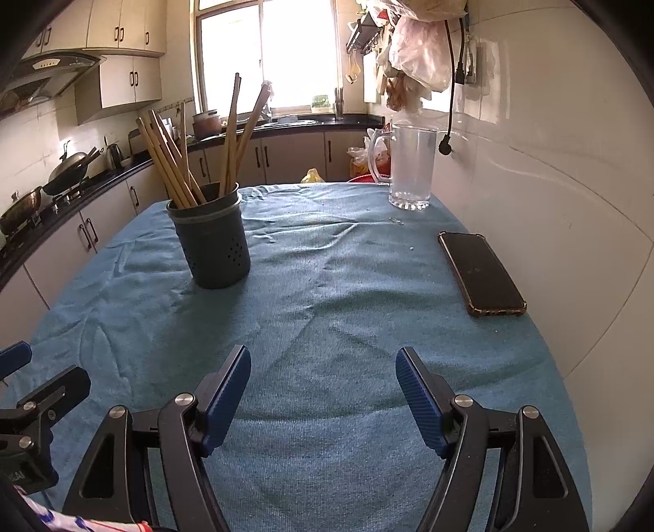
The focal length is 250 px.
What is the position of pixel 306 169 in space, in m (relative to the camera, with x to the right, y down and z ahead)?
(-0.095, -0.662, 1.362)

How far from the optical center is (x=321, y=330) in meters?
0.220

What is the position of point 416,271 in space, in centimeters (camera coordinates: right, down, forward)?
(11.0, -1.3, 28.0)

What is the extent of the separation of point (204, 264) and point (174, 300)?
6.2 centimetres

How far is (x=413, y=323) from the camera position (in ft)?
0.729

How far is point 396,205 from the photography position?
0.434 m

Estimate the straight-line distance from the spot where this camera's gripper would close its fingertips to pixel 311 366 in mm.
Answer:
70

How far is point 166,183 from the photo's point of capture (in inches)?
8.79

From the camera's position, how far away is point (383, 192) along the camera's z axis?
0.487 m

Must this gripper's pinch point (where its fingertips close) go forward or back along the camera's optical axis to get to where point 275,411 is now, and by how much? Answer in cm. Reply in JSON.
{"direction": "forward", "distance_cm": 3.3}

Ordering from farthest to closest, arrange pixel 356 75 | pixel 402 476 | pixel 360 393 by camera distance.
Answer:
pixel 356 75 > pixel 360 393 > pixel 402 476

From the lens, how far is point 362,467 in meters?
0.127

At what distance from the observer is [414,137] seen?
1.142 ft

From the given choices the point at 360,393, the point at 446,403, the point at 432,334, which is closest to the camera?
the point at 446,403

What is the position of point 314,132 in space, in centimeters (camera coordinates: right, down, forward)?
(-4.5, -83.6, 122.1)

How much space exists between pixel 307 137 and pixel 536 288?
131.7cm

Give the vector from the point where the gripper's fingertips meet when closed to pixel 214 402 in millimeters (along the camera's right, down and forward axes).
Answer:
(-37, 4, -57)

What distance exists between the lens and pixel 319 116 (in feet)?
5.169

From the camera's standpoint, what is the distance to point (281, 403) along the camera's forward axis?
0.167m

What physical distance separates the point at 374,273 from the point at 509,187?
0.343 metres

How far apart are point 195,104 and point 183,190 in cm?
199.6

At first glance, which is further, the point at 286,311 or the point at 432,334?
the point at 286,311

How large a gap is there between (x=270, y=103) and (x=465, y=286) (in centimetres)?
189.6

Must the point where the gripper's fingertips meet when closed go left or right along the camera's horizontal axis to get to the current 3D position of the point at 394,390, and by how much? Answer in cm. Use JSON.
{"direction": "right", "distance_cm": 5.3}

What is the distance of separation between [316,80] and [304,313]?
6.568 ft

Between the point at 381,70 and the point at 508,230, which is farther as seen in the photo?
the point at 381,70
